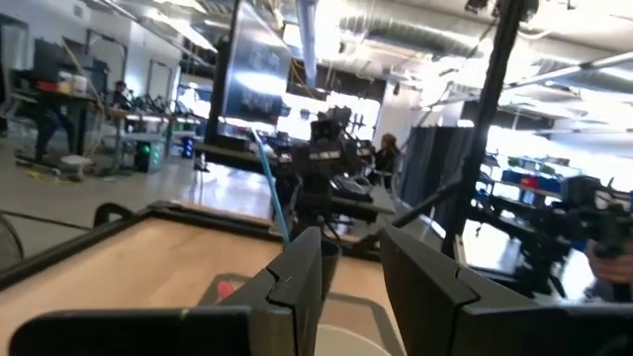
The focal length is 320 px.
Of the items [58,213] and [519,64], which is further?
[519,64]

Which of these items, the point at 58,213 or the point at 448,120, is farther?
the point at 448,120

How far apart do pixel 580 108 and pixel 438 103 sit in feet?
5.94

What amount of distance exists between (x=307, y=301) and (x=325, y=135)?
0.58 m

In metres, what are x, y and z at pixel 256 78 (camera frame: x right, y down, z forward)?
(-0.271, -0.446, 1.390)

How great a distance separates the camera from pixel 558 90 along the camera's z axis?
4.33m

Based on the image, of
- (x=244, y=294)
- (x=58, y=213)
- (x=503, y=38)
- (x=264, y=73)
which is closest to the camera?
(x=244, y=294)

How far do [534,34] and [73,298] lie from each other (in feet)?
14.79

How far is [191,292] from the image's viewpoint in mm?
481

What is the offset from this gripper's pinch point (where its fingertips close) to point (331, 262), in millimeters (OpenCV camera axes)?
(5, 79, 278)

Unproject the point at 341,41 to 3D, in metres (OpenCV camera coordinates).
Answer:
(0.321, -1.993, 4.537)

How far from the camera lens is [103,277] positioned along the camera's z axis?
470 millimetres

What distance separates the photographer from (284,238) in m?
0.73

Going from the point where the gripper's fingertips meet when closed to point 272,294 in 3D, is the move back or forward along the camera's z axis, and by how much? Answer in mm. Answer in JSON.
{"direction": "back", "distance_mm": 47}

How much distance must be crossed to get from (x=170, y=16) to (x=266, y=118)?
4430mm

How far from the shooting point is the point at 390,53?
15.389 ft

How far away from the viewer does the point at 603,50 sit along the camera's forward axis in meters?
3.49

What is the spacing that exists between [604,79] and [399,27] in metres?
2.46

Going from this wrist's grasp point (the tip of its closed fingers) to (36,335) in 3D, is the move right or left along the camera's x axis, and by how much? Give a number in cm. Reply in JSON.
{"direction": "left", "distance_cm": 4.2}

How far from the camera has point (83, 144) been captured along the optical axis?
14.093 ft

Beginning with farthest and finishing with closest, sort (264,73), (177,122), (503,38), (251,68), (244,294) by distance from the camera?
(177,122), (264,73), (251,68), (503,38), (244,294)

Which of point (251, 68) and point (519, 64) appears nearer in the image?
point (251, 68)

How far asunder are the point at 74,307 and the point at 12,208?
11.329 feet

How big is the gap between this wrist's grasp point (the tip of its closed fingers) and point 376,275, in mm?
624

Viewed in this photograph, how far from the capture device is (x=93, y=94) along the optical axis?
4.17 meters

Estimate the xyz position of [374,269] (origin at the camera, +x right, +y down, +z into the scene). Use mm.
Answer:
(126, 202, 732)

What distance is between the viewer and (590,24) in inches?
125.69
